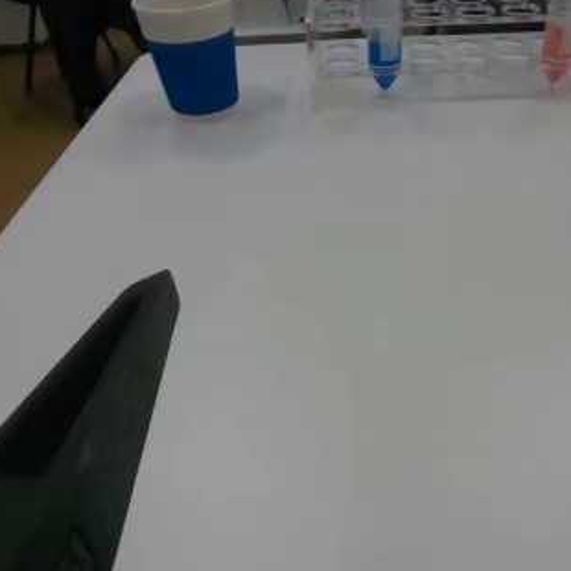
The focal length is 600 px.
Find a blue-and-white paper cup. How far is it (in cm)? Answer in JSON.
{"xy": [183, 13], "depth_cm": 43.3}
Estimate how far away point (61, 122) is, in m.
2.204
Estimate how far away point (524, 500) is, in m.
0.238
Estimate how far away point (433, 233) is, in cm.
37.3
